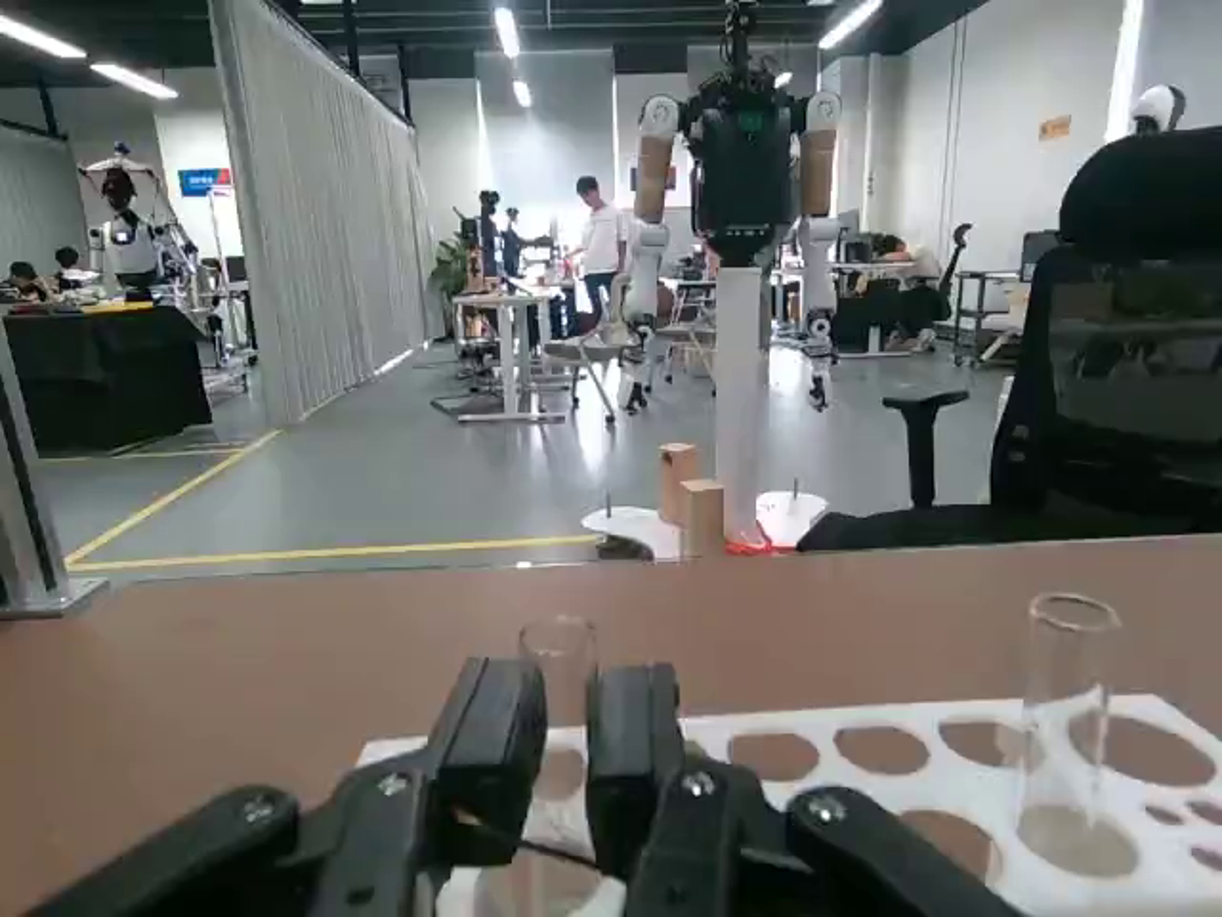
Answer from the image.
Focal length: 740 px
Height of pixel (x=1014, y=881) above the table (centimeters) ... 10.0
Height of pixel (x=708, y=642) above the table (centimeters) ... 0.0
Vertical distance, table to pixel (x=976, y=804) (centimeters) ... 10.0
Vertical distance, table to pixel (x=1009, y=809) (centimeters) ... 10.1
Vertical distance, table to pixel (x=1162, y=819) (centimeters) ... 10.0
